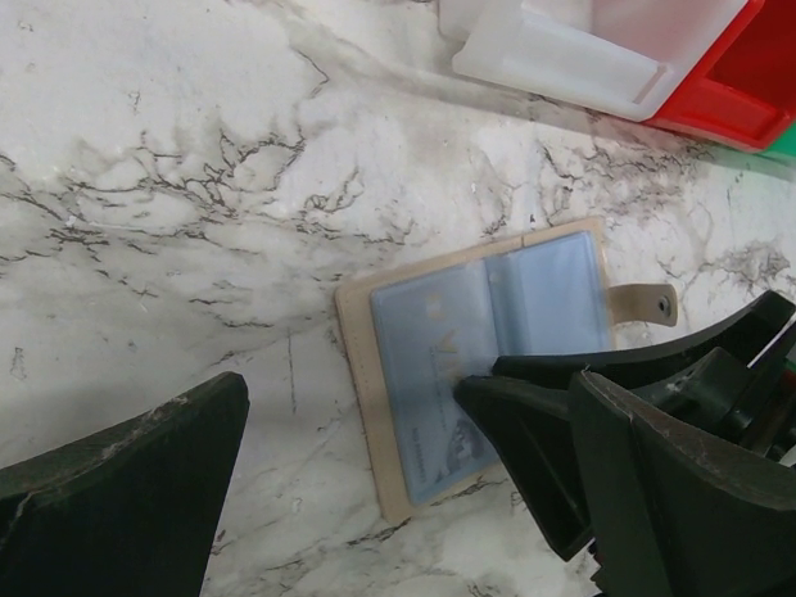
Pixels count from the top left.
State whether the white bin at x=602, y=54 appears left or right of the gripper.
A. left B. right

B. right

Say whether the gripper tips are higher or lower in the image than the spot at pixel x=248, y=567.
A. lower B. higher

B. higher

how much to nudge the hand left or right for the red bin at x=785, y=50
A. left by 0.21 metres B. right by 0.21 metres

B. right by 0.21 metres

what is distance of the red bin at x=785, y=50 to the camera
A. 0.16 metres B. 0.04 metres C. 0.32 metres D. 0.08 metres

C. 0.32 metres

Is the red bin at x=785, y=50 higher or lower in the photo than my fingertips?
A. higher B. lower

A. higher

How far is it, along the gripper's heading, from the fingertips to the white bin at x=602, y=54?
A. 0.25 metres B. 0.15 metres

B. 0.15 metres

